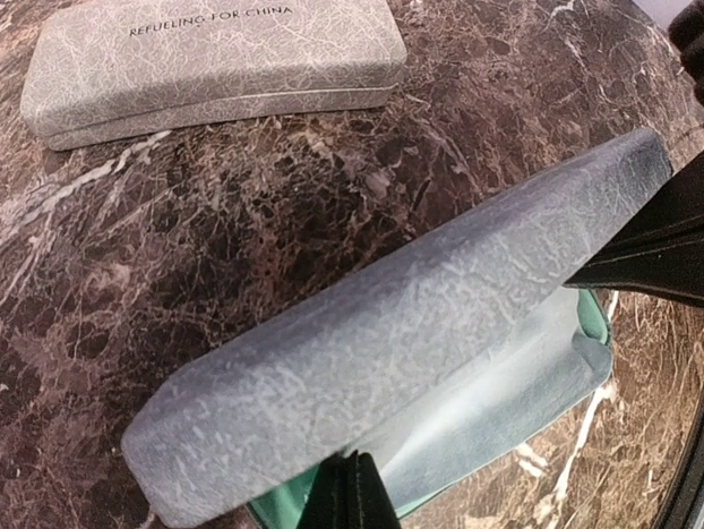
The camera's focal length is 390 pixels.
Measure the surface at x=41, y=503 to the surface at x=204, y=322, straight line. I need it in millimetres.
About 107 mm.
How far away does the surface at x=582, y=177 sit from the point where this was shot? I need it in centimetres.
It's about 7.1 cm away.
